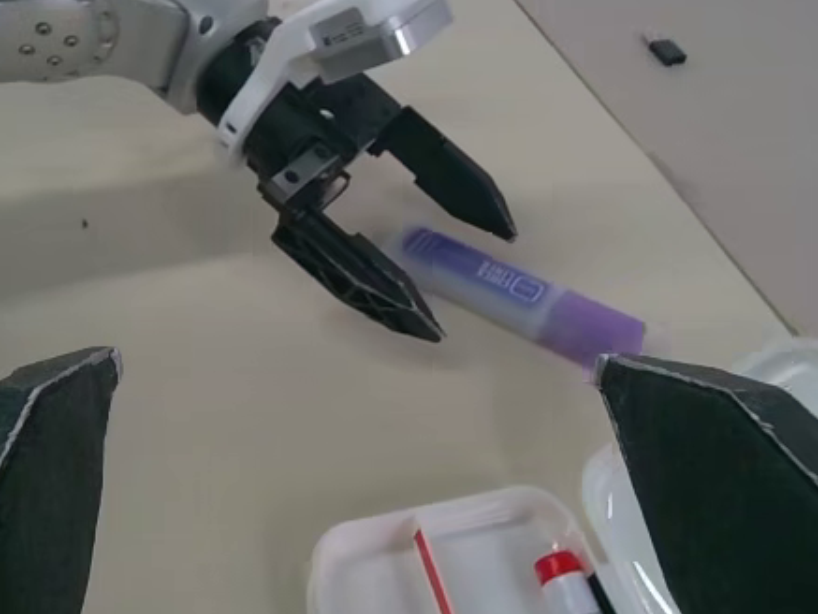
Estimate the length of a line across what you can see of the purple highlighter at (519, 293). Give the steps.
Physical size ~ 2.4 cm
Endpoints: (505, 325), (528, 273)
Size in pixels = sqrt((528 - 505)**2 + (325 - 273)**2) = 57 px
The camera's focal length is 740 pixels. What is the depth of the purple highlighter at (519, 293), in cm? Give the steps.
Distance from the camera = focal length * physical size / size in pixels = 740 * 2.4 / 57 = 31.2 cm
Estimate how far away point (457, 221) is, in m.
0.352
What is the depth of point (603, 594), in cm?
22.1
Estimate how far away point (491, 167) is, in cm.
38.0
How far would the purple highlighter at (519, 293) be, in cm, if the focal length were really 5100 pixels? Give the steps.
Distance from the camera = focal length * physical size / size in pixels = 5100 * 2.4 / 57 = 214.7 cm
